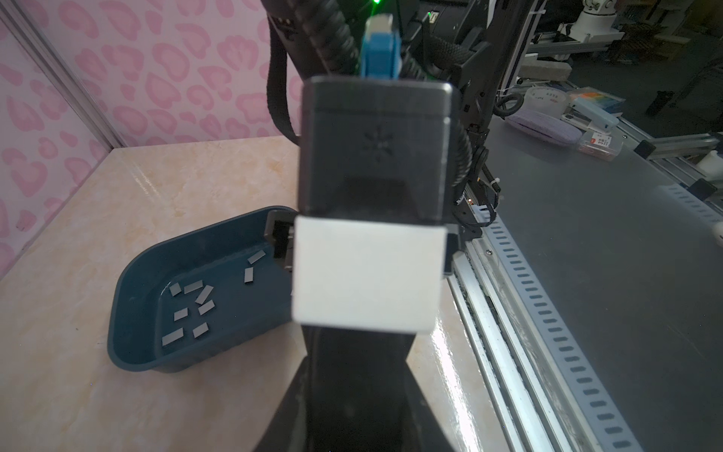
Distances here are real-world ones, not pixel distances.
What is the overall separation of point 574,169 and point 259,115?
0.744m

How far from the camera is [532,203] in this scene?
473 millimetres

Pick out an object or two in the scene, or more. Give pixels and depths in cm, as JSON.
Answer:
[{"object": "staples", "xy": [193, 288], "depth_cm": 37.7}, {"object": "dark blue tray", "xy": [134, 270], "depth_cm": 33.8}]

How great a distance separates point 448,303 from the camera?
36.4 centimetres

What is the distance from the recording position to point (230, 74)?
59.6 cm

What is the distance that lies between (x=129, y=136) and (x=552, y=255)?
0.982m

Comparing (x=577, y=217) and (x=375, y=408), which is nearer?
(x=375, y=408)

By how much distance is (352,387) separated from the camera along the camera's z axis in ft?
0.201

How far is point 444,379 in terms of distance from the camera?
11.98 inches

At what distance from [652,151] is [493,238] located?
1.489 feet

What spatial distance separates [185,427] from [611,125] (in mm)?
927

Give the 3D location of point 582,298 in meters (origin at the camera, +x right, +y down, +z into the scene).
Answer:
(0.327, 0.097, 0.357)

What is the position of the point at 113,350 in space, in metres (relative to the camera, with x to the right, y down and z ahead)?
(-0.254, 0.124, 0.269)

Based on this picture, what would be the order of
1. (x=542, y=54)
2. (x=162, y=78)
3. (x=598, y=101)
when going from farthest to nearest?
(x=542, y=54) → (x=598, y=101) → (x=162, y=78)

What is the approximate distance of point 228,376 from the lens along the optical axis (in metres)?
0.310

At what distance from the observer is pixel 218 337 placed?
27.5 centimetres

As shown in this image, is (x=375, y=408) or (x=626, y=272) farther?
(x=626, y=272)

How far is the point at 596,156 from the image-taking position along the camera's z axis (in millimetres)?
548
